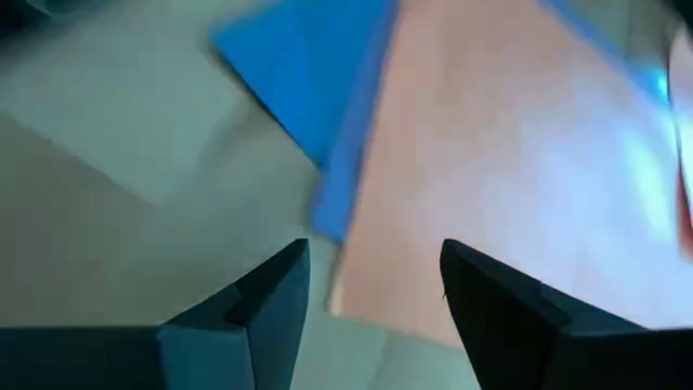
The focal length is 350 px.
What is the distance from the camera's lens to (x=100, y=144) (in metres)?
0.091

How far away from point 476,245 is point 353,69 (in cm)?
8.8

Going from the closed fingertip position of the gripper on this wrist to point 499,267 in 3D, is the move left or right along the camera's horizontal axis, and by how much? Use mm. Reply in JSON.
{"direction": "right", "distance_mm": 26}

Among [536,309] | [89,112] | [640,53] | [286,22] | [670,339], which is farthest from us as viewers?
[640,53]

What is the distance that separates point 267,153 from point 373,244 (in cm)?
4.7

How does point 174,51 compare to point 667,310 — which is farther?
point 667,310

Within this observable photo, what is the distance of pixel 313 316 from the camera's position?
0.107 m

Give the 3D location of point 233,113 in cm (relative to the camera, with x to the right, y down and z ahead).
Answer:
(-3.5, -2.6, 11.0)

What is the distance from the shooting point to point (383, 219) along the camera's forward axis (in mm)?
128

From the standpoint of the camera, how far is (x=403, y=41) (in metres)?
0.156

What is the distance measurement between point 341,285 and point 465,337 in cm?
4.1

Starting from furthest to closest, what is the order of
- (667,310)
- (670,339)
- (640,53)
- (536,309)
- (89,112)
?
(640,53)
(667,310)
(89,112)
(536,309)
(670,339)

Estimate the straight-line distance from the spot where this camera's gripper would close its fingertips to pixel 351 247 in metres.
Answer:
0.013

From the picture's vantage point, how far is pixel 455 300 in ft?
0.311

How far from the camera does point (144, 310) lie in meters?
0.088

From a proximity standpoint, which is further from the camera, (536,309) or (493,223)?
(493,223)

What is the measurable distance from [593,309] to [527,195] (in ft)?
0.380

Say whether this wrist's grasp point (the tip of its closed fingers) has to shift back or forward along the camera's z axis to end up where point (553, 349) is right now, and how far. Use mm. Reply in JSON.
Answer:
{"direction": "back", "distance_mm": 51}

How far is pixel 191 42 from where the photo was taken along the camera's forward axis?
109 mm

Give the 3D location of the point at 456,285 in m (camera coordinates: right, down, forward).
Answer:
(0.029, 0.024, 0.094)

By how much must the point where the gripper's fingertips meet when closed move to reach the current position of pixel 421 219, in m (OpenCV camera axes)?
(0.019, -0.010, 0.027)

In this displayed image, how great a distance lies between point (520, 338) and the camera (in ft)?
0.220

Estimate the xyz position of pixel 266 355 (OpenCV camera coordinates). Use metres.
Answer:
(-0.015, 0.029, 0.065)

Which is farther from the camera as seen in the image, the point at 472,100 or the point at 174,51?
the point at 472,100

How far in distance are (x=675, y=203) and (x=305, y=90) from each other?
0.898 ft

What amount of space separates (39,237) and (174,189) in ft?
0.103

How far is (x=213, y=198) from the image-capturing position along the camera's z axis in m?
0.101
